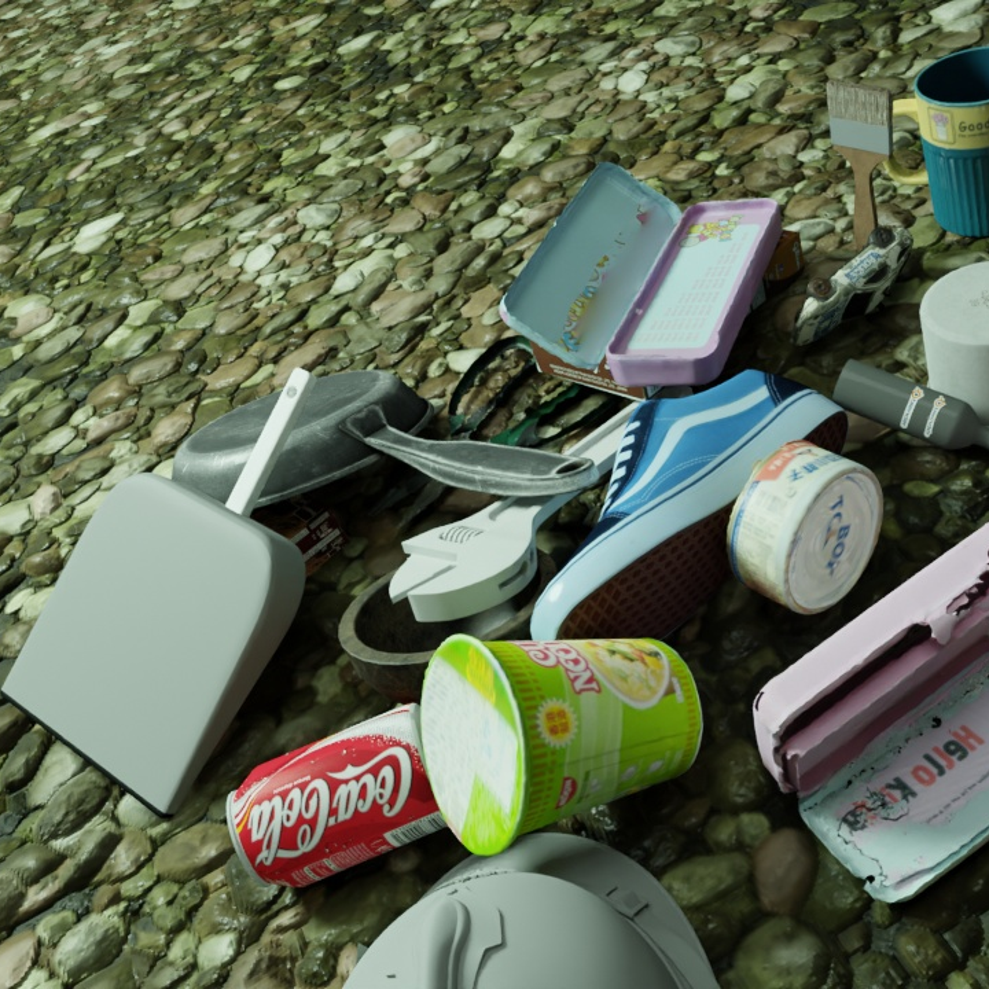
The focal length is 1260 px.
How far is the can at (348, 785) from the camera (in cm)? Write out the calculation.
Endpoints: (233, 845), (423, 767)
Physical size ≈ 10.3 cm
Size in pixels = √((423 - 233)² + (845 - 767)²) = 205 px
Distance = focal length × physical size / size in pixels = 1260 × 10.3 / 205 = 63.3 cm
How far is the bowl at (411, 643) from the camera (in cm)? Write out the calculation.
Endpoints: (352, 666), (549, 555)
Physical size ≈ 12.4 cm
Size in pixels = √((549 - 352)² + (666 - 555)²) = 226 px
Distance = focal length × physical size / size in pixels = 1260 × 12.4 / 226 = 69.1 cm
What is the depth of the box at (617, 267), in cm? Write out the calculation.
Endpoints: (530, 258), (749, 311)
Physical size ≈ 15.1 cm
Size in pixels = √((749 - 530)² + (311 - 258)²) = 225 px
Distance = focal length × physical size / size in pixels = 1260 × 15.1 / 225 = 84.6 cm
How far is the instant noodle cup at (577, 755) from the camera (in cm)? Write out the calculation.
Endpoints: (419, 741), (701, 741)
Physical size ≈ 13.2 cm
Size in pixels = 701 - 419 = 282 px
Distance = focal length × physical size / size in pixels = 1260 × 13.2 / 282 = 59.0 cm
